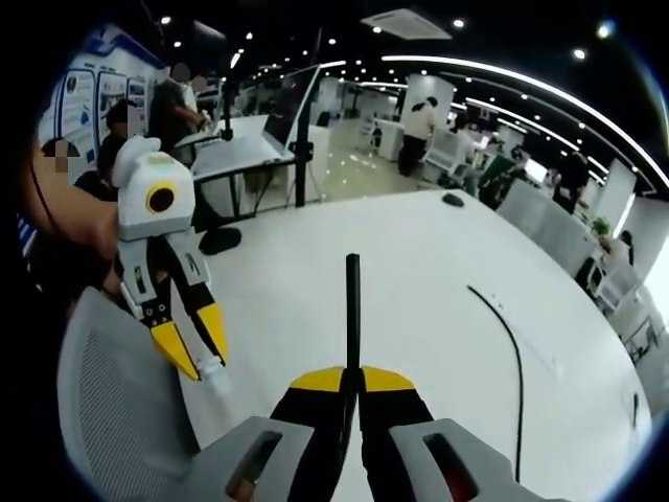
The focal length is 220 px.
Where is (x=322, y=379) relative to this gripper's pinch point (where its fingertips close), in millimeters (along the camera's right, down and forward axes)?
(-14, -11, -40)

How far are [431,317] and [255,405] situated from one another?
0.32 metres

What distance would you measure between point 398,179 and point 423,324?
11.053ft

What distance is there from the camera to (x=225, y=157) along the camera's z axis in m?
0.48

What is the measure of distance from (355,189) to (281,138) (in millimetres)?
2331

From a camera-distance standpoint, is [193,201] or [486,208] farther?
[486,208]

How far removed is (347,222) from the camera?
563 millimetres

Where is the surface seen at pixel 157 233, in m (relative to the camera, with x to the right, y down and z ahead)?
(-0.166, -0.024, 0.142)

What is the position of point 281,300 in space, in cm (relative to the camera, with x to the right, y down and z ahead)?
(-10.5, 6.7, 35.3)

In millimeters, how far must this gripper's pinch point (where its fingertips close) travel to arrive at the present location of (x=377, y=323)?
230

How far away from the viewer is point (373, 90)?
4423 millimetres

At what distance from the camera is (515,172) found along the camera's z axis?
5.483 feet

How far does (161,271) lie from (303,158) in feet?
1.79

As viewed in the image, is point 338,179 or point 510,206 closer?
point 510,206

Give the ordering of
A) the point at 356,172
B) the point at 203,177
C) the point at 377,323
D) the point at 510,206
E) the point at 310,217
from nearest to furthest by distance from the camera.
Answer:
the point at 377,323
the point at 203,177
the point at 310,217
the point at 510,206
the point at 356,172

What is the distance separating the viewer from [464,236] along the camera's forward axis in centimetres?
61.2

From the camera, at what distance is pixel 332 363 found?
0.28 m

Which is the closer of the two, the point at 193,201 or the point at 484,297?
the point at 193,201

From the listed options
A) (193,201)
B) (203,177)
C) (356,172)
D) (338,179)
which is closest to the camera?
(193,201)

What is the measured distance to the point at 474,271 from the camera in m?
0.49

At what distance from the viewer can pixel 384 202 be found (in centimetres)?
69.2

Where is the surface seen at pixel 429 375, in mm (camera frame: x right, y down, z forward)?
(126, 172, 281)

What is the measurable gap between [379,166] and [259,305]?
12.598 ft

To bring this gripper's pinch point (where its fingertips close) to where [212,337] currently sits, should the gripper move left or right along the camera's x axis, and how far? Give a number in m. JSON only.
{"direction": "left", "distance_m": 0.106}

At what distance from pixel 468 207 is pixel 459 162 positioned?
216.3cm

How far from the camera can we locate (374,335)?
0.33 meters

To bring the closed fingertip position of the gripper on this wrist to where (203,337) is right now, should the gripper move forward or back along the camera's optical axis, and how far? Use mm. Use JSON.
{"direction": "forward", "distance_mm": 21}
